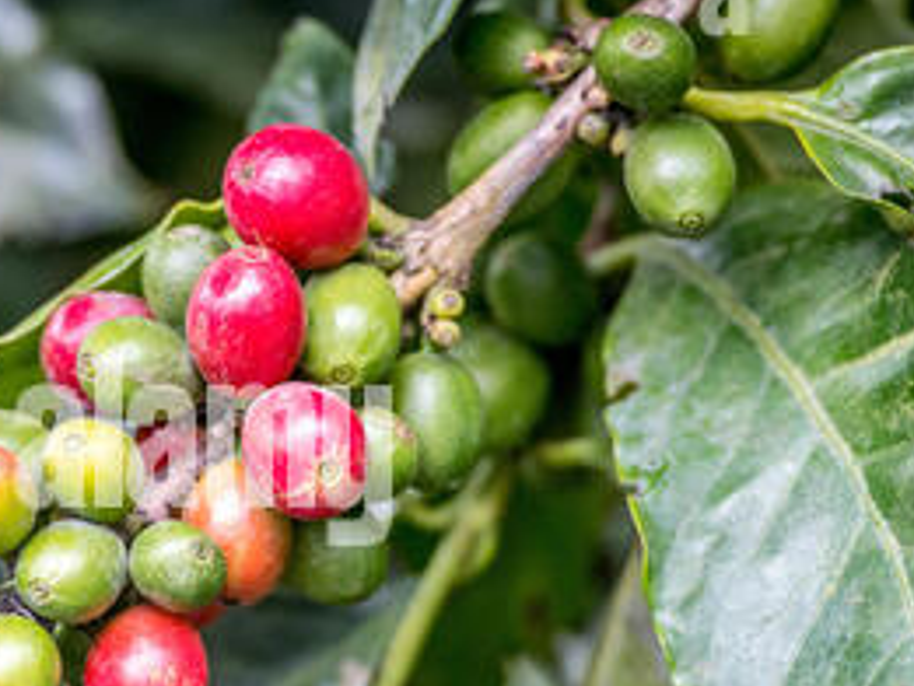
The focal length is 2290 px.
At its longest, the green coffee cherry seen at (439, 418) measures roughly 14 mm.
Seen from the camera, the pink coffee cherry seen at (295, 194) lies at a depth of 241 mm.
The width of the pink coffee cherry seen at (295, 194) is 14 mm.
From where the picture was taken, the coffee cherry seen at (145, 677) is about 237 mm away.
